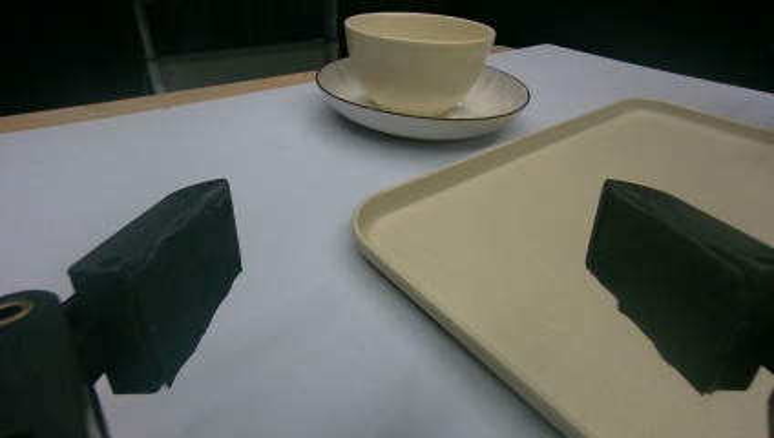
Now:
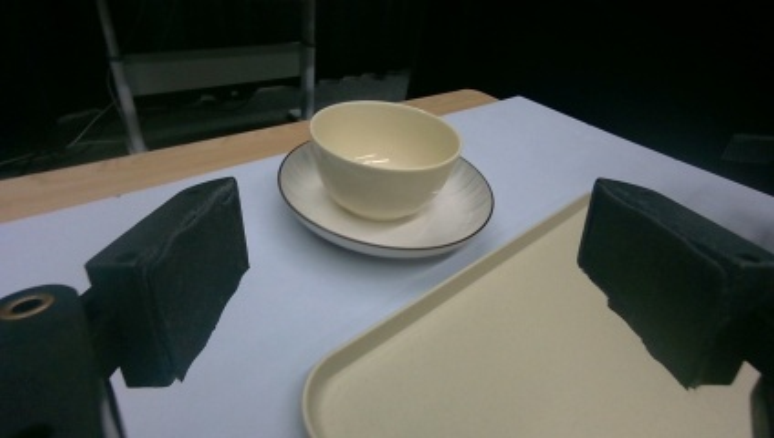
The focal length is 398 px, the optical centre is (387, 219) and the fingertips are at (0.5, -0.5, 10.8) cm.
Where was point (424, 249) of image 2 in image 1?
[461, 119]
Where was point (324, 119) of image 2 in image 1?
[358, 21]
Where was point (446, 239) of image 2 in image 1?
[483, 115]
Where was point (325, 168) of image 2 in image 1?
[362, 55]
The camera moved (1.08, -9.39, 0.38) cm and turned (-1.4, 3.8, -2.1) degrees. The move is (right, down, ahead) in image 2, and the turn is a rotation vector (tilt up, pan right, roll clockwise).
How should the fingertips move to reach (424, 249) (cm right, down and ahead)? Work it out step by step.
Same point in image 1: (461, 119)
Lens distortion: small
Corrected for the turn = (461, 119) rotated by (1.4, -3.8, 2.1) degrees = (438, 112)
Parallax in y = 112 − 249 = -137 px
Pixels from centre = 112 − 219 = -107 px
Depth = (focal length × move down − pixels from centre × move ahead) ÷ parallax = (398 × (-9.39) − (-107) × 0.38) ÷ (-137) = (-3737.22 − (-40.66)) ÷ (-137) = -3696.56 ÷ (-137) = 27.0 cm
Right of the camera = (x − centre x) × depth ÷ focal length = (424 − 387) × 27.0 ÷ 398 = 2.5 cm
Down from the camera = (y − centre y) × depth ÷ focal length = (249 − 219) × 27.0 ÷ 398 = 2.0 cm
Offset = (right, down, depth) − fingertips = (2.5, 2.0, 27.0) − (0.5, -0.5, 10.8) = (2.0, 2.5, 16.2) cm
Would closing now pinch that exact spot? no
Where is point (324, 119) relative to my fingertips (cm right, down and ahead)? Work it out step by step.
Same point in image 1: (358, 21)
Lens distortion: small
Corrected for the turn = (358, 21) rotated by (1.4, -3.8, 2.1) degrees = (338, 6)
Parallax in y = 6 − 119 = -113 px
Pixels from centre = 6 − 219 = -213 px
Depth = (focal length × move down − pixels from centre × move ahead) ÷ parallax = (398 × (-9.39) − (-213) × 0.38) ÷ (-113) = (-3737.22 − (-80.94)) ÷ (-113) = -3656.28 ÷ (-113) = 32.4 cm
Right of the camera = (x − centre x) × depth ÷ focal length = (324 − 387) × 32.4 ÷ 398 = -5.1 cm
Down from the camera = (y − centre y) × depth ÷ focal length = (119 − 219) × 32.4 ÷ 398 = -8.1 cm
Offset = (right, down, depth) − fingertips = (-5.1, -8.1, 32.4) − (0.5, -0.5, 10.8) = (-5.6, -7.6, 21.6) cm
Would closing now pinch that exact spot? no
